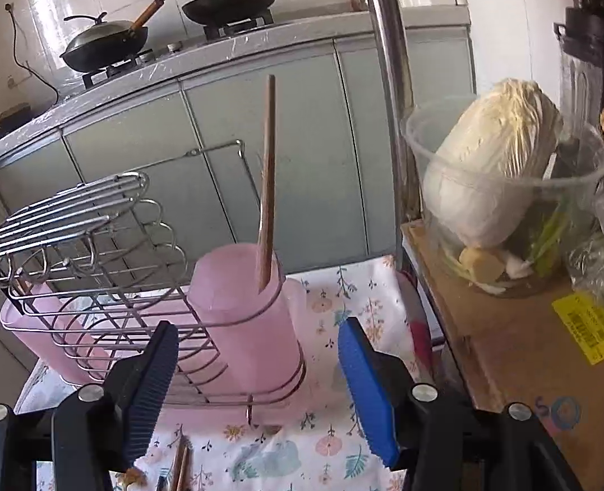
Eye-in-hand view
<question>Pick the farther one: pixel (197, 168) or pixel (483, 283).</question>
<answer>The more distant is pixel (197, 168).</answer>
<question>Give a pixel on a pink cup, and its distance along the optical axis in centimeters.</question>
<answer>(250, 315), 19.7 cm</answer>
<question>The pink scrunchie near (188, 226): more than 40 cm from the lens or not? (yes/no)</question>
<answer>I'd need a view that shows the pink scrunchie, and this one doesn't.</answer>
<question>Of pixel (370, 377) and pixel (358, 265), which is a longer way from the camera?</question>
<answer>It's pixel (358, 265).</answer>
